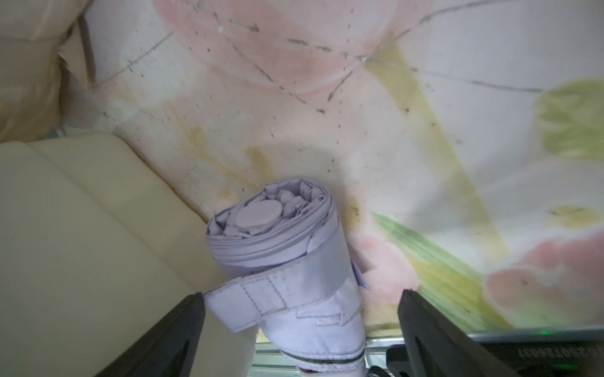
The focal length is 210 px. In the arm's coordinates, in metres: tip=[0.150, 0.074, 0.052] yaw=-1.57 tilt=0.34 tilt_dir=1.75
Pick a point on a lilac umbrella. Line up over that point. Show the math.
Lilac umbrella: at (287, 261)
Where the gripper would land: (304, 293)
Offset right in the picture ~ -0.008 m
Offset up in the picture ~ 0.017 m
Picture right, in the arm's axes = (cos(yaw), sin(yaw)) = (cos(-1.57), sin(-1.57)) = (0.001, -1.000)
Picture up, in the arm's axes = (-sin(yaw), cos(yaw)) = (1.000, 0.001)
Move = offset right * picture right + offset up * picture up = -0.008 * (0.001, -1.000) + 0.017 * (1.000, 0.001) = (0.017, 0.008) m
Target = tip + move = (0.150, 0.074) + (0.017, 0.008) = (0.167, 0.082) m
Length of the move = sqrt(0.017**2 + 0.008**2) = 0.019 m
Lined up before moving (within 0.02 m)? 0.019 < 0.02, so yes
